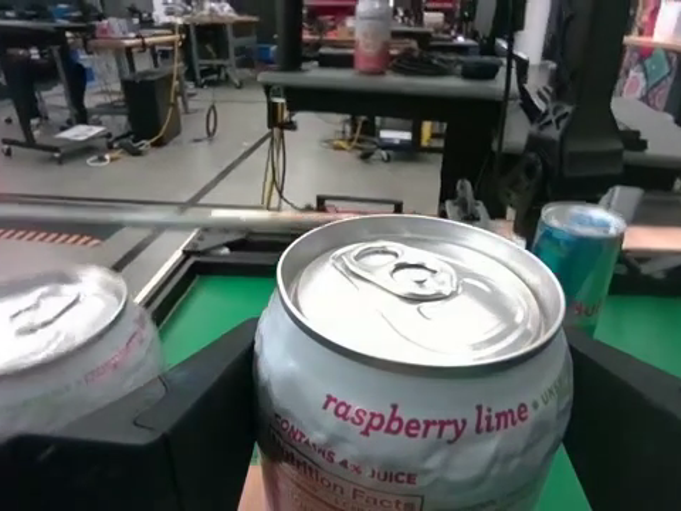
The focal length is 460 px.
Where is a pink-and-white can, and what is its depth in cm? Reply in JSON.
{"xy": [413, 381], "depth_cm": 6.8}
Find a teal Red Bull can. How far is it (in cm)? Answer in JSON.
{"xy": [578, 242], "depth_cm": 28.1}
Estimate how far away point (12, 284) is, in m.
0.15
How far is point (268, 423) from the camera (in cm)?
8.1
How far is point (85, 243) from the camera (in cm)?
225.9
